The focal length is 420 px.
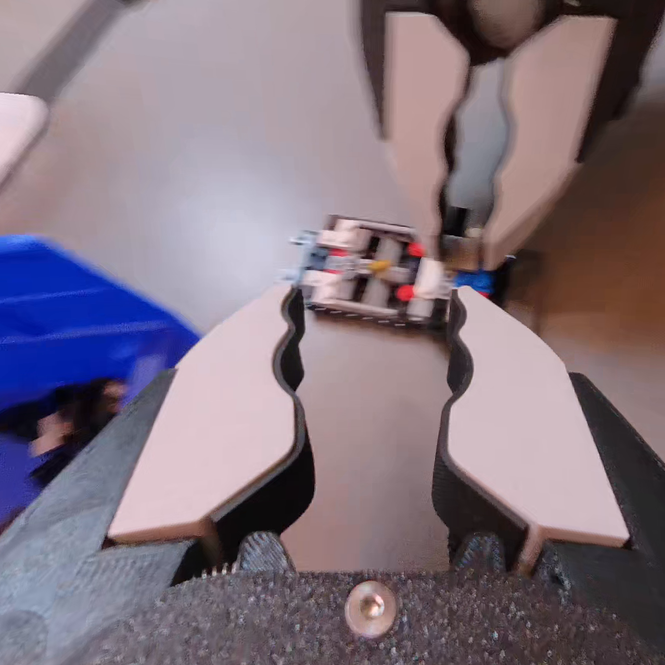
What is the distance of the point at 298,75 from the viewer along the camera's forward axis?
28.4 cm

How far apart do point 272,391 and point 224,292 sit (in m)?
0.159

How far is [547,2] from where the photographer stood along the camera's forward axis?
118 mm

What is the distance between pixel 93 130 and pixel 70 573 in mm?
330

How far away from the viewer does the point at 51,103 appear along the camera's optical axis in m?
0.330

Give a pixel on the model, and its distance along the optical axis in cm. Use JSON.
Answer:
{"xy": [366, 269], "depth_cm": 20.5}

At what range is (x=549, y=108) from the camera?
0.128 meters

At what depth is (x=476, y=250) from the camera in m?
0.182

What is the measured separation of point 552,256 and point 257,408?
176 millimetres

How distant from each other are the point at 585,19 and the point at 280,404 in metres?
0.138

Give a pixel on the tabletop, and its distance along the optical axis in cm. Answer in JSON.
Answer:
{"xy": [150, 172], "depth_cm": 28.2}

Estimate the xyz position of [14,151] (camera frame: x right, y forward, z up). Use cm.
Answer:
(-21.7, 31.2, 12.6)

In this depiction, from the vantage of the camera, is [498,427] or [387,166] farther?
[387,166]

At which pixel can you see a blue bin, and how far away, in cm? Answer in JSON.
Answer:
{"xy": [14, 307], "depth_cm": 16.6}

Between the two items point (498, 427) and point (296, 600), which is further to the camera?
point (498, 427)

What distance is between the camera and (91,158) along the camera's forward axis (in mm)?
298

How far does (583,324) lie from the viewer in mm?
183

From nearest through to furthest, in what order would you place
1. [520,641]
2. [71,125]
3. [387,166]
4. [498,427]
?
[520,641] → [498,427] → [387,166] → [71,125]

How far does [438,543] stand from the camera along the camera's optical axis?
0.169 meters

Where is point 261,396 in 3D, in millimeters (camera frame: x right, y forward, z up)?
(-14, 86, -13)
